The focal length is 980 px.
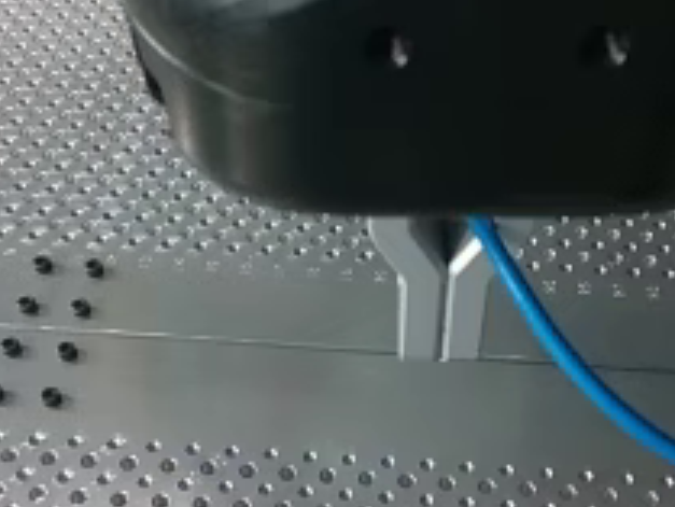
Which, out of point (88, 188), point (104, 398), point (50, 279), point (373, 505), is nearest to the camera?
point (373, 505)

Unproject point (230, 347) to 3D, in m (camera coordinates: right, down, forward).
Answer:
(-0.059, 0.052, 0.541)

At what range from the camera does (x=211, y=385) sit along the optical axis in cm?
52.4

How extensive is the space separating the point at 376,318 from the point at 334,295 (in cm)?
2.9

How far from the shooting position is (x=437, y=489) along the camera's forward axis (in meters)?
0.48

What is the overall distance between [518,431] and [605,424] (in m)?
0.05

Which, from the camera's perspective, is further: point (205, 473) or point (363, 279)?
point (363, 279)

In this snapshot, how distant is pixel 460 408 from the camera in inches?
20.23

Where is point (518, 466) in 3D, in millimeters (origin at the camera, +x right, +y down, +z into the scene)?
(92, 108, 491)

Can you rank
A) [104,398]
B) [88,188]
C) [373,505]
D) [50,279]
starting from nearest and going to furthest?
[373,505]
[104,398]
[50,279]
[88,188]

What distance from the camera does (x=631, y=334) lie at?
547mm

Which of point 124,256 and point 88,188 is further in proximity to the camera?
point 88,188

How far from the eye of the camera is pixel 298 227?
0.60 meters

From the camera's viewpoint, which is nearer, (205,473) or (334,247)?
(205,473)

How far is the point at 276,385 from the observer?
0.52m

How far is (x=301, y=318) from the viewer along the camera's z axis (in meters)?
0.56

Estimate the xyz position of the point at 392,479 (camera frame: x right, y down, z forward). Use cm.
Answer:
(2.7, 11.3, 48.5)

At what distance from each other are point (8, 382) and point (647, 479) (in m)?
0.34

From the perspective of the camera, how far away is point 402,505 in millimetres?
476

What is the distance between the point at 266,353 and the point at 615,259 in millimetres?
217

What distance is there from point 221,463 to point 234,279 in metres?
0.12

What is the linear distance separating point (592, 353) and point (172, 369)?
0.756 ft

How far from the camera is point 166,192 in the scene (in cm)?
62.4
